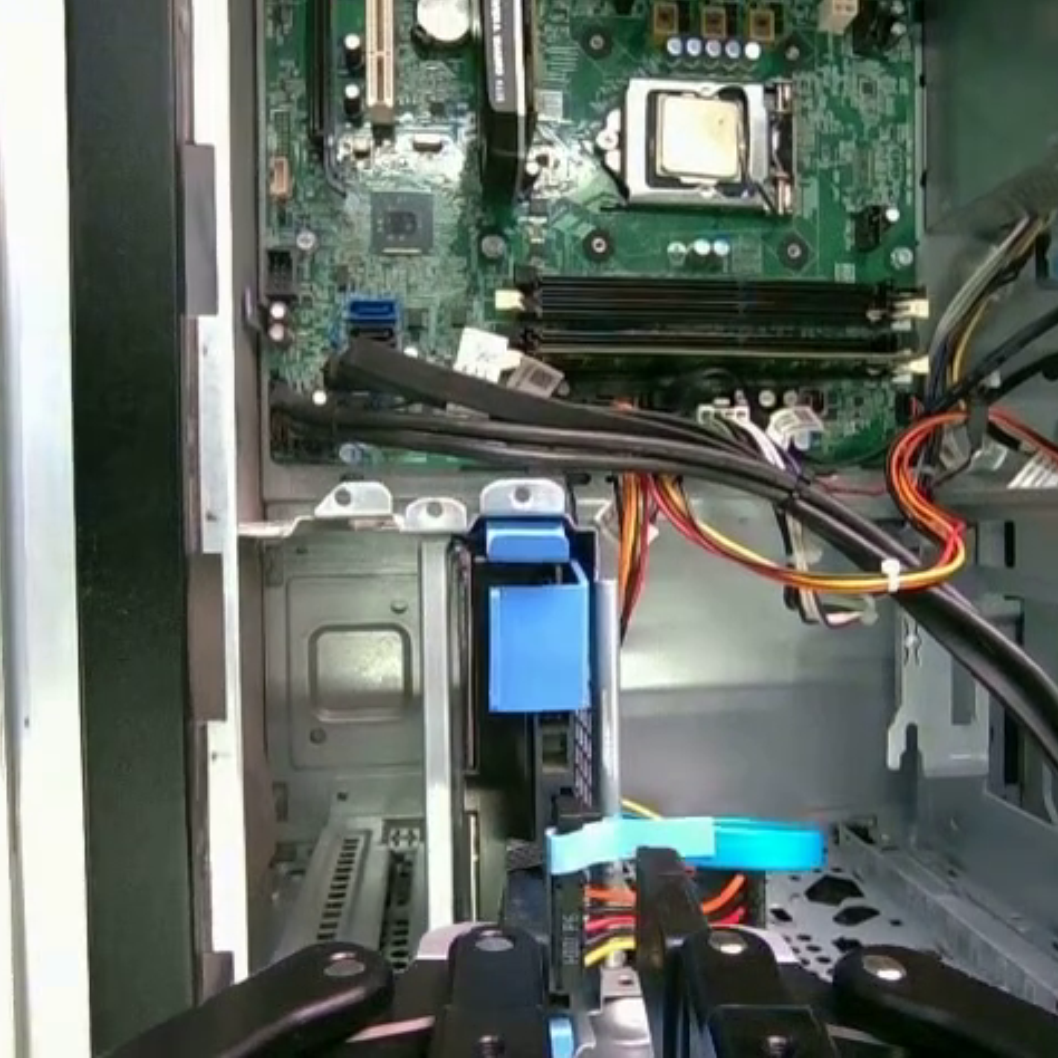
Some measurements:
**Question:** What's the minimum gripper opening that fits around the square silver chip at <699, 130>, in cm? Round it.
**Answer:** Roughly 3 cm

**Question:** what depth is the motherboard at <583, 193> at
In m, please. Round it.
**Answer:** Roughly 0.33 m

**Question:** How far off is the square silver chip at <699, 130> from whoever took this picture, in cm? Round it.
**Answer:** Roughly 32 cm

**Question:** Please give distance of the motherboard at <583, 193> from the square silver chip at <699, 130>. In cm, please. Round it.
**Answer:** Roughly 5 cm

